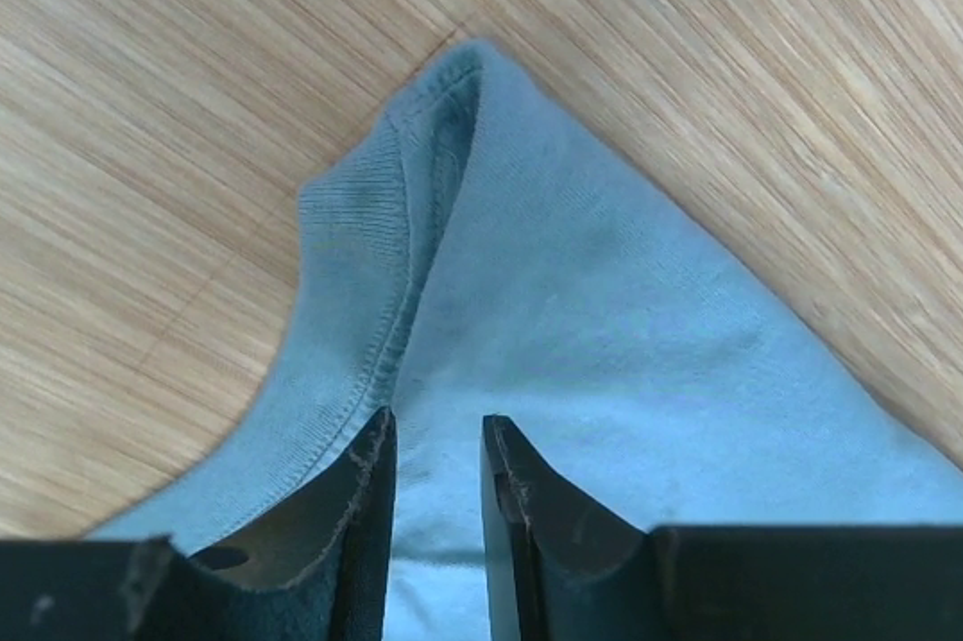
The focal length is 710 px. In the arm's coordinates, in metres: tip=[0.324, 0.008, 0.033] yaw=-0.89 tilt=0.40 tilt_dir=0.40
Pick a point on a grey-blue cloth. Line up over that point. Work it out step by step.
Grey-blue cloth: pixel (494, 267)
Going straight down, the gripper lands at: (434, 383)
Error right in the image ≈ 0.014 m
Error up in the image ≈ 0.030 m
Image right, in the arm's axes = (cos(yaw), sin(yaw)) = (cos(-0.89), sin(-0.89)) = (0.629, -0.777)
Image up, in the arm's axes = (-sin(yaw), cos(yaw)) = (0.777, 0.629)
Move = error right × image right + error up × image up = 0.014 × (0.629, -0.777) + 0.030 × (0.777, 0.629) = (0.032, 0.008) m
New position = tip + move = (0.324, 0.008) + (0.032, 0.008) = (0.356, 0.016) m
Distance to move = √(0.032² + 0.008²) = 0.033 m
Lined up before the move (within 0.02 m)? 0.033 ≥ 0.02, so no
